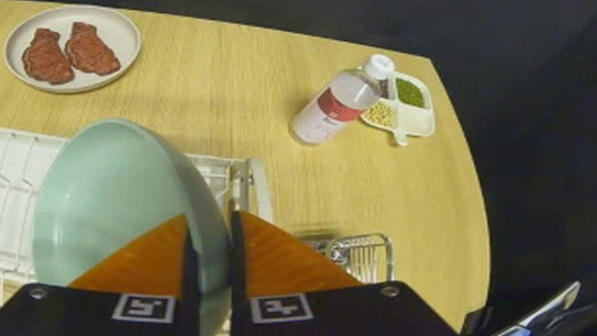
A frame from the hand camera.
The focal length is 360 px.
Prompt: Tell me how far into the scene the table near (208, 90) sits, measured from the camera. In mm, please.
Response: 469 millimeters

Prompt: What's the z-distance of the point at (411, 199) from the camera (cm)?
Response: 52.7 centimeters

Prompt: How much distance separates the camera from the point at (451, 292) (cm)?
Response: 48.4 centimeters

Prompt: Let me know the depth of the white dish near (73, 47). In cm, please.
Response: 38.7 centimeters

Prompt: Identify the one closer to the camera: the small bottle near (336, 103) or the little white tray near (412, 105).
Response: The small bottle

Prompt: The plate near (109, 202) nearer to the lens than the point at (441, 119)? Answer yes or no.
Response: Yes

